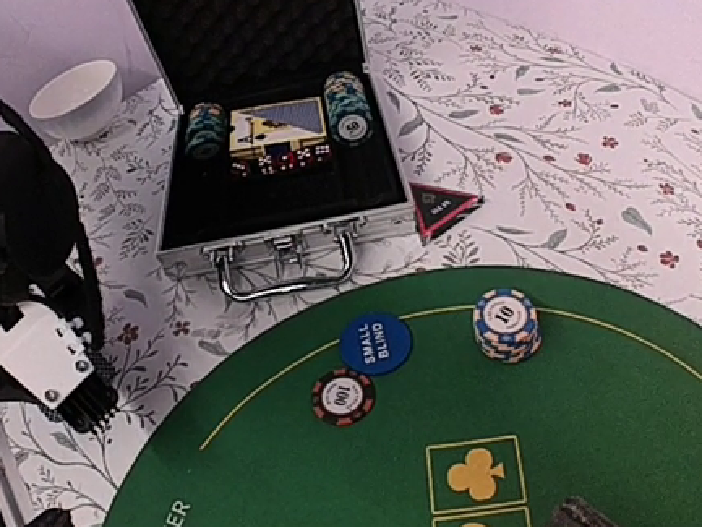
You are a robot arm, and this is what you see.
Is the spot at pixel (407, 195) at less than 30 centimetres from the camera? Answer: no
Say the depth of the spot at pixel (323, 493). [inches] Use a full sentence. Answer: From the lens, the spot at pixel (323, 493) is about 12.2 inches away.
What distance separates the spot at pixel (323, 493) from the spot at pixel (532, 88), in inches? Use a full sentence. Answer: The segment joining the spot at pixel (323, 493) and the spot at pixel (532, 88) has a length of 17.4 inches.
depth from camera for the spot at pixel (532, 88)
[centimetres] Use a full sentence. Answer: From where the picture was taken, the spot at pixel (532, 88) is about 53.9 centimetres away.
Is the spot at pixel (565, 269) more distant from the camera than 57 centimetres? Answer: no
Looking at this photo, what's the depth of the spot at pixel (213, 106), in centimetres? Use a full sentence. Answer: The camera sees the spot at pixel (213, 106) at a depth of 52.4 centimetres.
